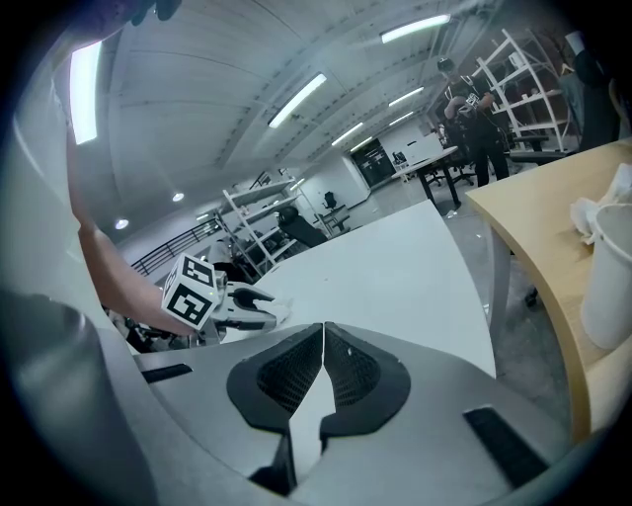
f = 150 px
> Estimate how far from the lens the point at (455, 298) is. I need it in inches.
4.5 in
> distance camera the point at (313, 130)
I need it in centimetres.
318.7 cm
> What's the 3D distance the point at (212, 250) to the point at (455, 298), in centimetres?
373.4 cm
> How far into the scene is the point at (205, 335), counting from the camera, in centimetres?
18.7 cm
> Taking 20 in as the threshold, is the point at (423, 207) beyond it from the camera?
no
